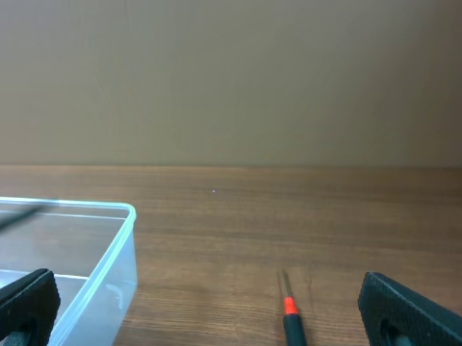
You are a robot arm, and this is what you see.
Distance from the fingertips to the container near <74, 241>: 291 mm.
